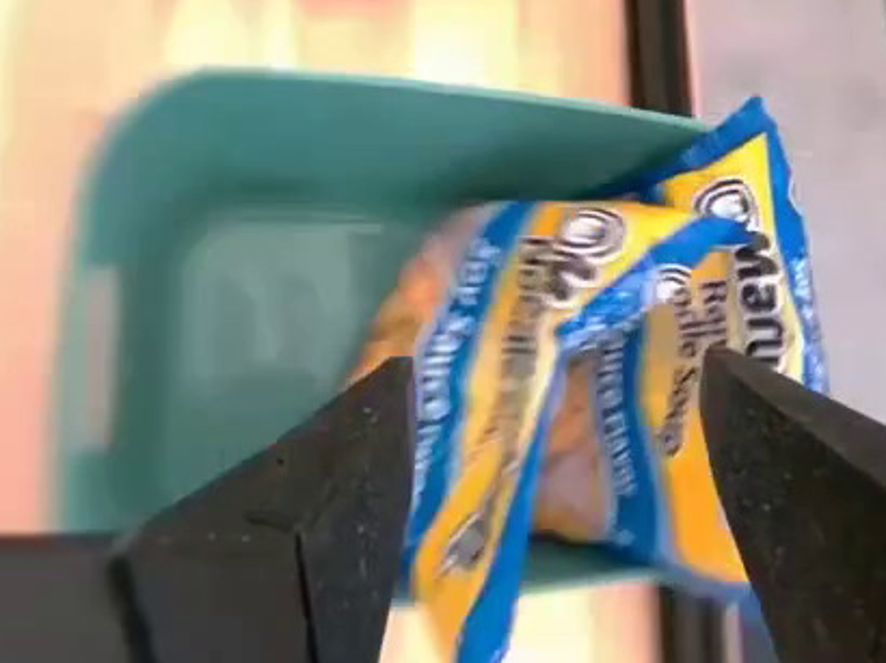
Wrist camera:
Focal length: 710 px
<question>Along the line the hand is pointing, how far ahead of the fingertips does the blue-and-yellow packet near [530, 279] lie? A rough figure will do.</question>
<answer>3 inches.</answer>
